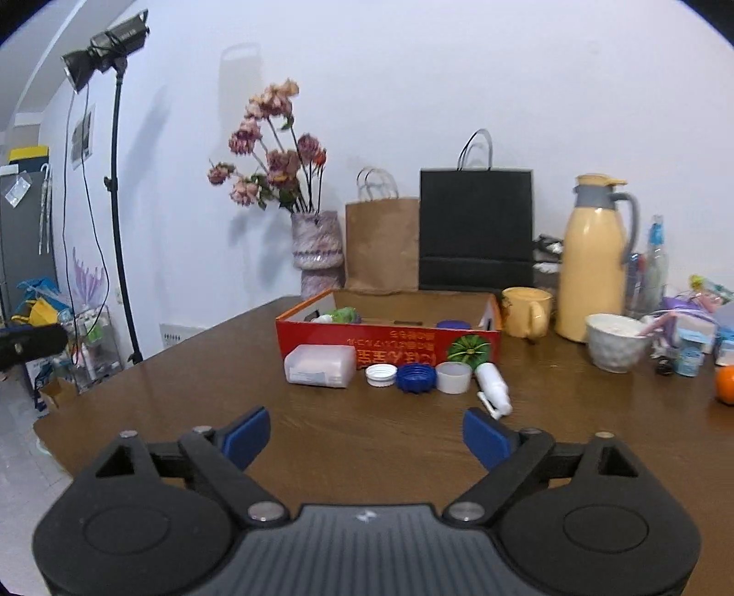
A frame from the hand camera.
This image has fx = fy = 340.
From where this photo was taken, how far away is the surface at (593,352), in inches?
17.5 inches
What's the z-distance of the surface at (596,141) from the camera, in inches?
23.3 inches
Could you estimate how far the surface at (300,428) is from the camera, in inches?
14.1 inches
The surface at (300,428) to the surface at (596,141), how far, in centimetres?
86.7 centimetres
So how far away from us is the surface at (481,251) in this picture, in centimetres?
68.5 centimetres
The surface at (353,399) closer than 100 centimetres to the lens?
Yep
